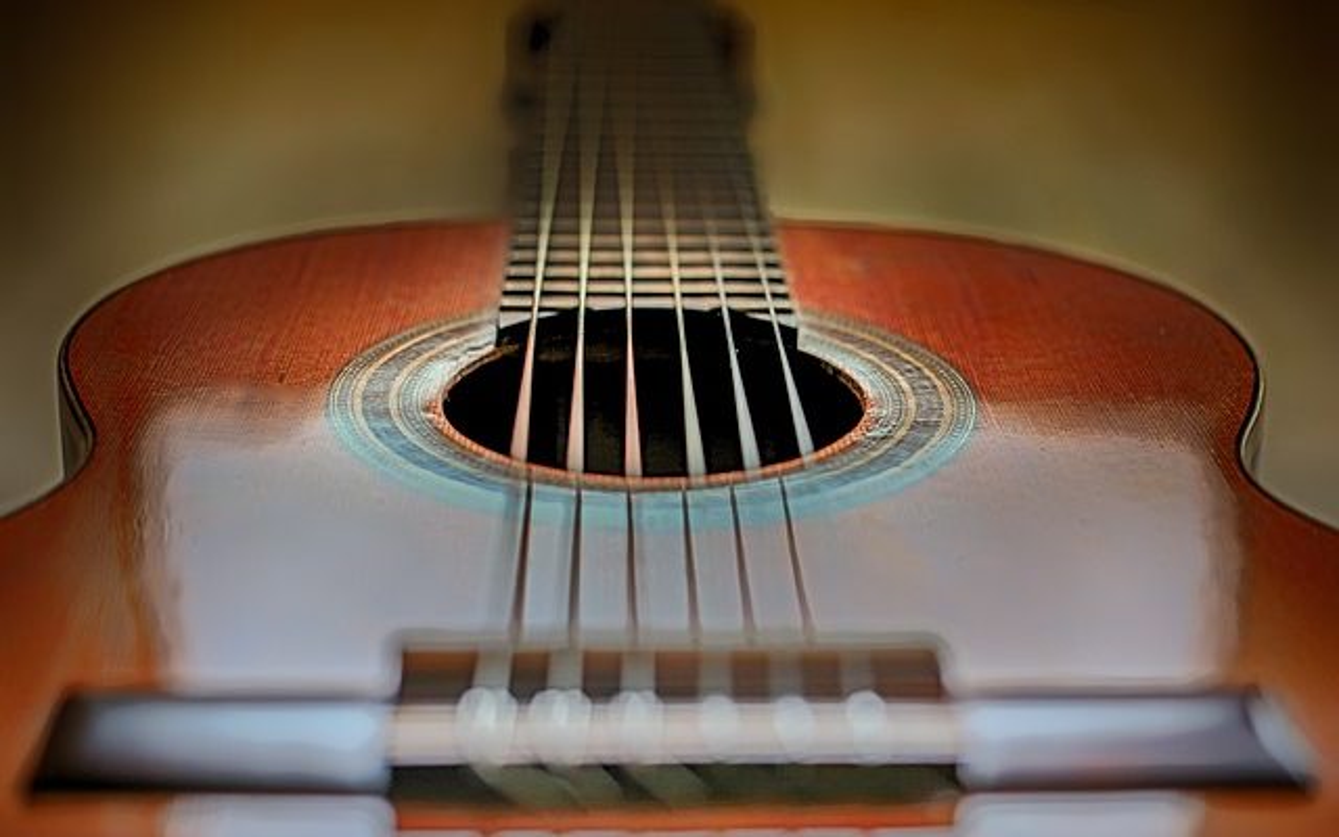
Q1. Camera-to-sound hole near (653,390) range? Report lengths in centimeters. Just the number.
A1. 57.5

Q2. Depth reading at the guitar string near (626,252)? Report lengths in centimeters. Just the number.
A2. 61.6

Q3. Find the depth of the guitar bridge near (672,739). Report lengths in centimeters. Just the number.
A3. 43.7

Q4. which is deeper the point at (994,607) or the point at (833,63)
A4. point at (833,63)

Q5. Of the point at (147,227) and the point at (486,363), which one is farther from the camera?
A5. point at (147,227)

